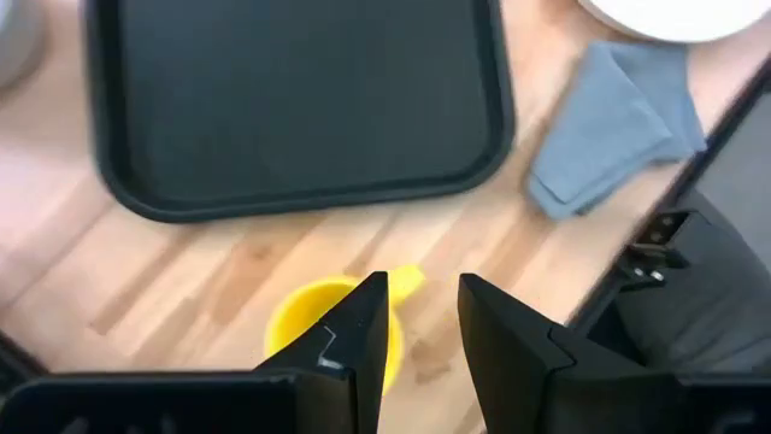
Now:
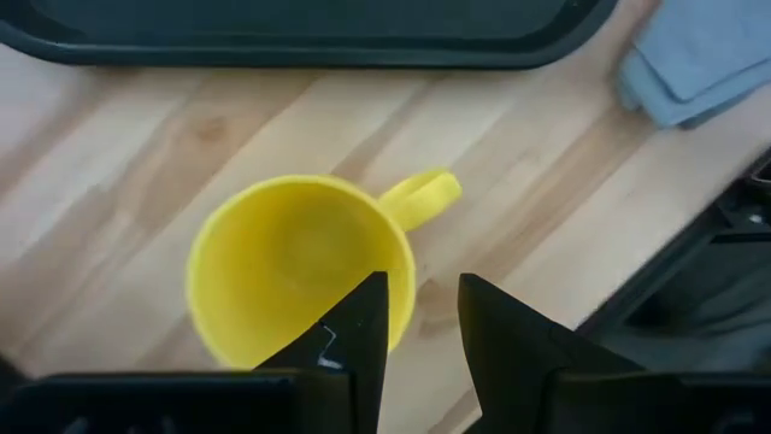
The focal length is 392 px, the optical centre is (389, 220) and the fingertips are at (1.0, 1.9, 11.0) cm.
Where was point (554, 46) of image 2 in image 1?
[480, 174]
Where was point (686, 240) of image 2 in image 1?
[603, 290]
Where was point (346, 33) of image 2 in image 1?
[343, 184]
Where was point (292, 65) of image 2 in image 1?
[310, 208]
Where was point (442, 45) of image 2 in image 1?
[405, 185]
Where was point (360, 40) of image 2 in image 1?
[353, 188]
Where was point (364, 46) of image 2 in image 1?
[355, 192]
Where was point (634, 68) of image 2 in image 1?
[532, 185]
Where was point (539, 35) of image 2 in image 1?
[468, 170]
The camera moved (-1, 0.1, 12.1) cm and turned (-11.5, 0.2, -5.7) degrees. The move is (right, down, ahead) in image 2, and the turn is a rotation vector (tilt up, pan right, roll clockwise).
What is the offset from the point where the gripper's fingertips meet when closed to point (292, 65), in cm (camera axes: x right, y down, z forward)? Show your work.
Match in image 1: (310, 208)
Lens distortion: small
Without the rotation = (310, 208) rotated by (11.5, -0.2, 5.7) degrees = (312, 120)
Shift in y = 120 - 65 = 55 px
Pixels from centre = 120 - 220 = -100 px
Depth = (focal length * move down - pixels from centre * move ahead) / shift = (392 * 0.1 - (-100) * 12.1) / 55 = (39.2 - (-1210)) / 55 = 1249.2 / 55 = 22.7 cm
Right of the camera = (x - centre x) * depth / focal length = (292 - 389) * 22.7 / 392 = -5.6 cm
Down from the camera = (y - centre y) * depth / focal length = (65 - 220) * 22.7 / 392 = -9.0 cm
From the fingertips = (right, down, depth) - fingertips = (-5.6, -9.0, 22.7) - (1.0, 1.9, 11.0) = (-6.6, -10.9, 11.7) cm
Between the fingers? no
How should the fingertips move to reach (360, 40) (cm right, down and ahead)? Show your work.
Match in image 1: (353, 188)
Lens distortion: small
Without the rotation = (353, 188) rotated by (11.5, -0.2, 5.7) degrees = (358, 103)
Shift in y = 103 - 40 = 63 px
Pixels from centre = 103 - 220 = -117 px
Depth = (focal length * move down - pixels from centre * move ahead) / shift = (392 * 0.1 - (-117) * 12.1) / 63 = (39.2 - (-1415.7)) / 63 = 1454.9 / 63 = 23.1 cm
Right of the camera = (x - centre x) * depth / focal length = (360 - 389) * 23.1 / 392 = -1.7 cm
Down from the camera = (y - centre y) * depth / focal length = (40 - 220) * 23.1 / 392 = -10.6 cm
From the fingertips = (right, down, depth) - fingertips = (-1.7, -10.6, 23.1) - (1.0, 1.9, 11.0) = (-2.7, -12.5, 12.1) cm
Between the fingers? no
